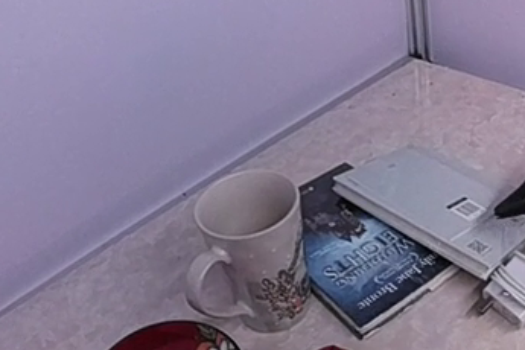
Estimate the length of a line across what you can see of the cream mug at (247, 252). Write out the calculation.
Real size ~ 14.9 cm
Endpoints: (247, 171), (247, 324)
Size in the image = 324 - 171 = 153 px
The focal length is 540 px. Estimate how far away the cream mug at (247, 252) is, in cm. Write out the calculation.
Distance from the camera = focal length * real size / size in the image = 540 * 14.9 / 153 = 52.6 cm
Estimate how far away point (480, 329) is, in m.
0.464
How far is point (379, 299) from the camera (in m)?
0.498
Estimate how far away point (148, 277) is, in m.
0.605
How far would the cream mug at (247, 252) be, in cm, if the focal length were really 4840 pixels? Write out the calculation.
Distance from the camera = focal length * real size / size in the image = 4840 * 14.9 / 153 = 471.3 cm
